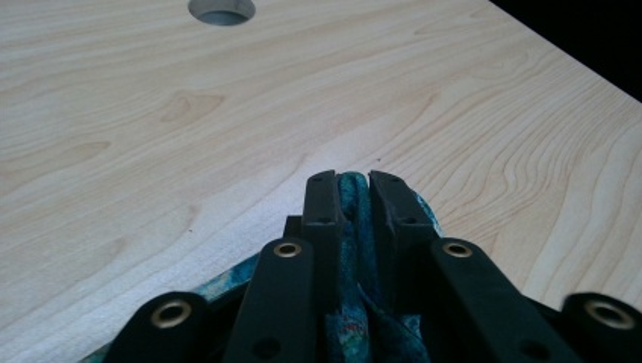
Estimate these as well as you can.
Range to pixel x=15, y=236? Tell me briefly.

5.5 inches.

Range to pixel x=600, y=158? Tell me briefly.

8.9 inches.

Range to pixel x=99, y=301? Tell me briefly.

5.1 inches.

Range to pixel x=491, y=18? Tell me briefly.

12.2 inches.

Range to pixel x=74, y=235? Tell me briefly.

5.6 inches.

Range to pixel x=211, y=32? Tell me briefly.

9.2 inches.

Is pixel x=105, y=167 more distant from the camera than 3.8 inches? Write 1 for yes and 0 for no.

1

Find the real distance, not the image one, between pixel x=74, y=235 and pixel x=15, y=236. Tell me briefly.

roughly 0.9 inches

